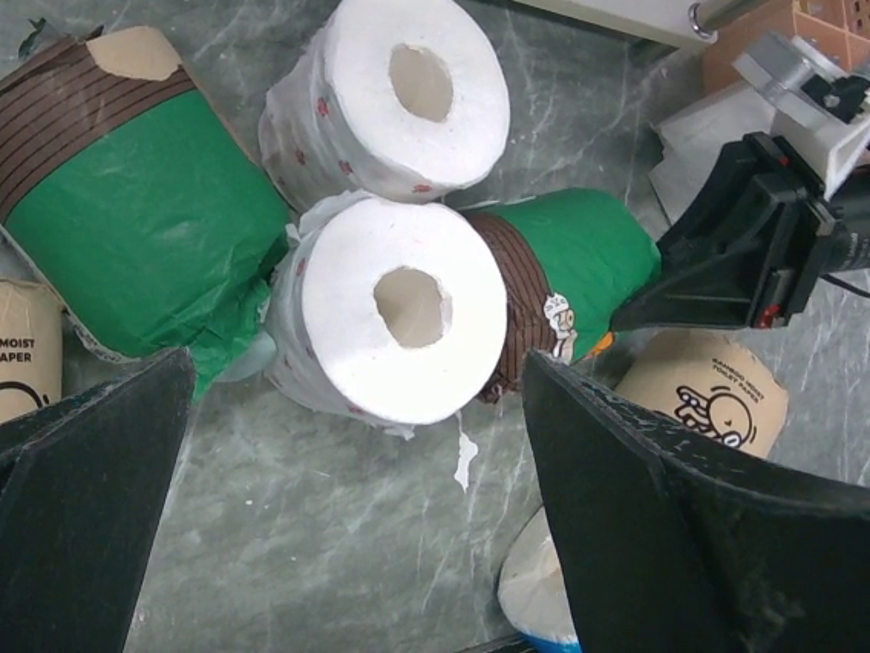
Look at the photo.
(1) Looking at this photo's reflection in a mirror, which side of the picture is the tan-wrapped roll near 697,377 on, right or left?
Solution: Left.
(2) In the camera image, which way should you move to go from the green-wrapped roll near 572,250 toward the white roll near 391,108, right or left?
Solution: Left.
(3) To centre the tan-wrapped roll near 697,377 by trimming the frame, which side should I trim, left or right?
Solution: Left.
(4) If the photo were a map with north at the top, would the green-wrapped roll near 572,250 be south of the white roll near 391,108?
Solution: Yes.
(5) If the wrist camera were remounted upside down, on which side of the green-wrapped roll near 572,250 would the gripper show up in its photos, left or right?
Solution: Right.
